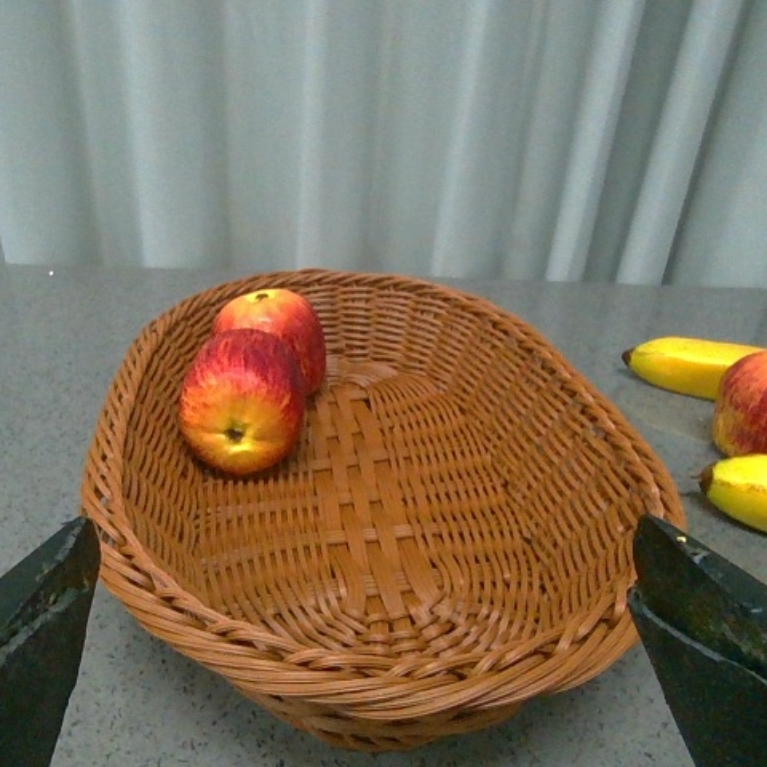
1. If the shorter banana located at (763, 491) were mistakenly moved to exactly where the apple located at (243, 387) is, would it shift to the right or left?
Left
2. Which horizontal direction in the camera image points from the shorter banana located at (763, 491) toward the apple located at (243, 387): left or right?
Left
